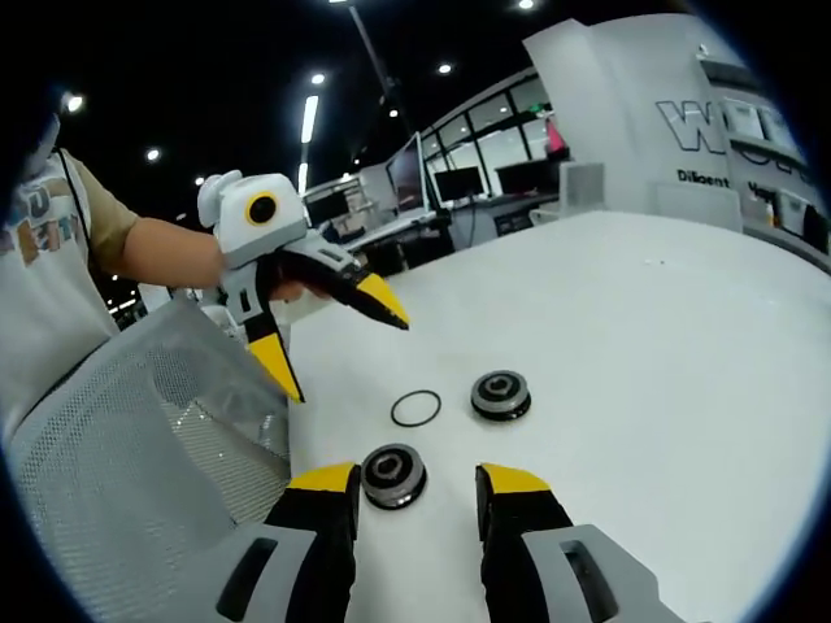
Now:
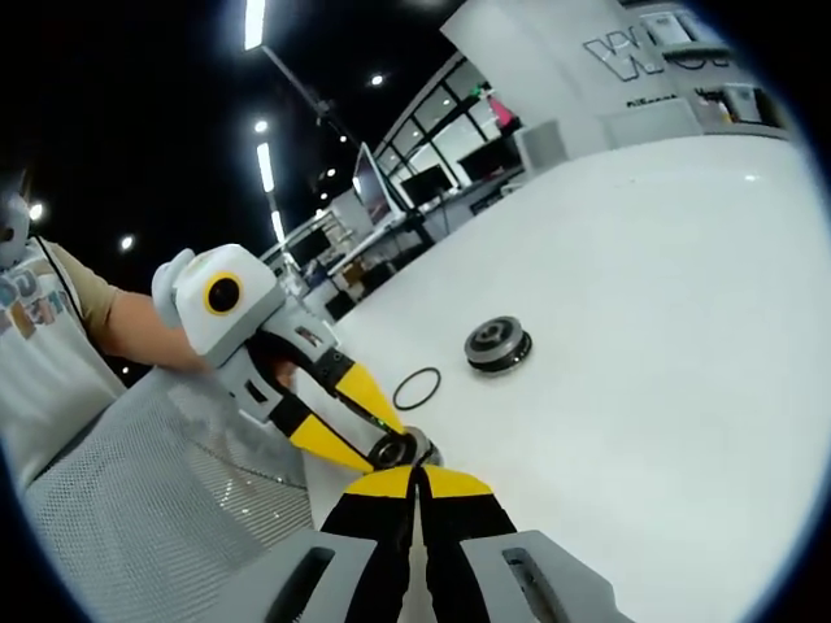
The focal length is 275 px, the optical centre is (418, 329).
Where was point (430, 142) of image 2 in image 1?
[475, 141]
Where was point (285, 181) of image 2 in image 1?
[323, 136]
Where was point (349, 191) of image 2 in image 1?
[382, 164]
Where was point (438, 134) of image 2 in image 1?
[484, 136]
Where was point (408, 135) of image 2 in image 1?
[456, 129]
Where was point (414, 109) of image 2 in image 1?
[470, 107]
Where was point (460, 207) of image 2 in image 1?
[485, 215]
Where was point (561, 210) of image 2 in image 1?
[588, 266]
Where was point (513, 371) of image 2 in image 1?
[510, 424]
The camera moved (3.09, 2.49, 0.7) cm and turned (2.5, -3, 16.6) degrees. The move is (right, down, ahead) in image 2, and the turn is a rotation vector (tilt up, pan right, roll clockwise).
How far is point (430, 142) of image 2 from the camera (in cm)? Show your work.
Match in image 1: (475, 141)
Lens distortion: too large to triangulate
Depth ≈ 336.5 cm
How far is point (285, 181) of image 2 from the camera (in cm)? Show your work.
Match in image 1: (323, 136)
Lens distortion: too large to triangulate
Depth ≈ 316.2 cm
